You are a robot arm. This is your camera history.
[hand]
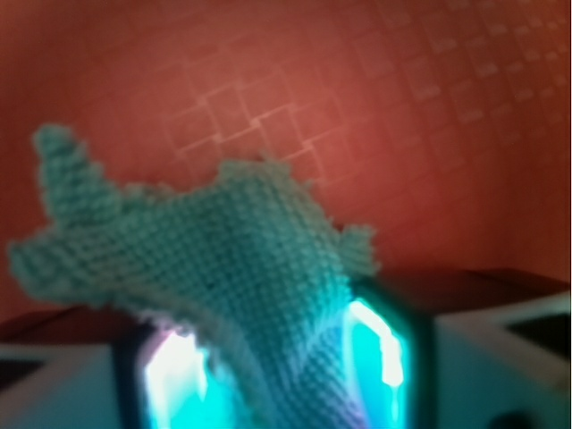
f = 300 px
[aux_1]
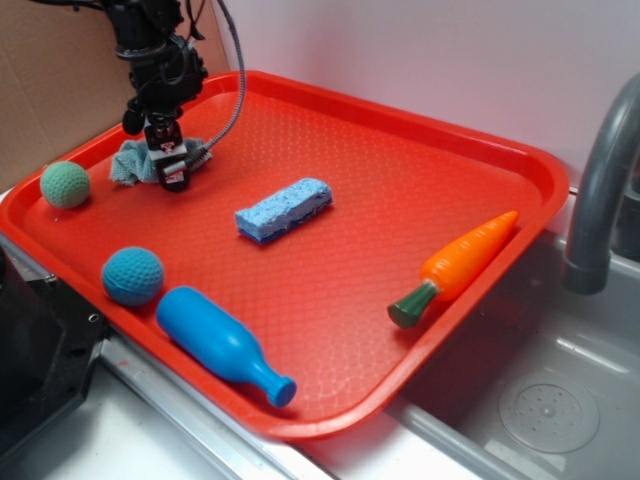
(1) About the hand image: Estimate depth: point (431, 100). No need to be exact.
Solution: 64 millimetres
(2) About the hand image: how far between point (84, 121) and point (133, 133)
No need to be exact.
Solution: 11 millimetres
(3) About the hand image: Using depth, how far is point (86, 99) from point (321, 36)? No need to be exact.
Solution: 53 millimetres
